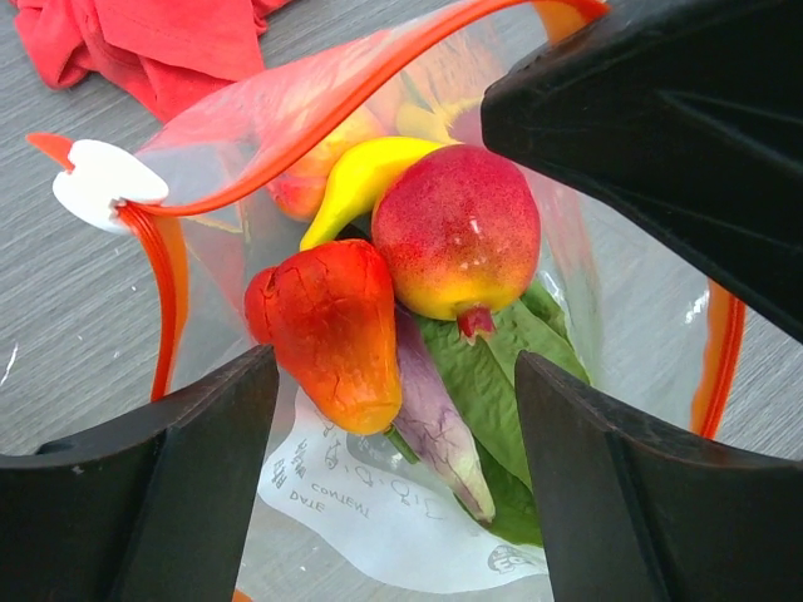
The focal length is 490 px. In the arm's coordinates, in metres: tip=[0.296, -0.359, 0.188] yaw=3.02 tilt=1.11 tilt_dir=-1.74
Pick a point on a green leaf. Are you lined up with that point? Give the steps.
Green leaf: at (474, 373)
Where the gripper would land if it went straight down: (387, 368)
Error right in the image ≈ 0.038 m
Error up in the image ≈ 0.002 m
Image right, in the arm's axes = (cos(yaw), sin(yaw)) = (cos(3.02), sin(3.02)) = (-0.993, 0.121)
Image up, in the arm's axes = (-sin(yaw), cos(yaw)) = (-0.121, -0.993)
Move = error right * image right + error up * image up = 0.038 * (-0.993, 0.121) + 0.002 * (-0.121, -0.993) = (-0.038, 0.003) m
New position = tip + move = (0.296, -0.359) + (-0.038, 0.003) = (0.258, -0.356) m
Distance to move = sqrt((-0.038)^2 + 0.003^2) = 0.038 m
Lined up (within 0.02 m)? 0.038 >= 0.02, so no
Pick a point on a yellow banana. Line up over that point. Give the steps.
Yellow banana: at (372, 163)
Where the gripper would land if it went straight down: (387, 368)
Error right in the image ≈ -0.007 m
Error up in the image ≈ 0.095 m
Image right, in the arm's axes = (cos(yaw), sin(yaw)) = (cos(3.02), sin(3.02)) = (-0.993, 0.121)
Image up, in the arm's axes = (-sin(yaw), cos(yaw)) = (-0.121, -0.993)
Move = error right * image right + error up * image up = -0.007 * (-0.993, 0.121) + 0.095 * (-0.121, -0.993) = (-0.005, -0.095) m
New position = tip + move = (0.296, -0.359) + (-0.005, -0.095) = (0.291, -0.454) m
Distance to move = sqrt((-0.005)^2 + (-0.095)^2) = 0.095 m
Lined up already (within 0.02 m)? 0.095 >= 0.02, so no
